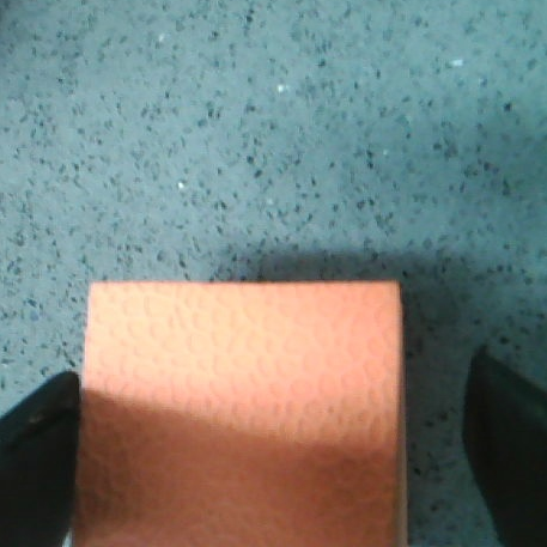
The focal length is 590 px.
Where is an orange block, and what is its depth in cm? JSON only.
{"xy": [244, 412], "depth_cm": 10.1}
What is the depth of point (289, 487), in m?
0.097
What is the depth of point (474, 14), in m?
0.174
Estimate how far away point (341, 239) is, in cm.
16.9
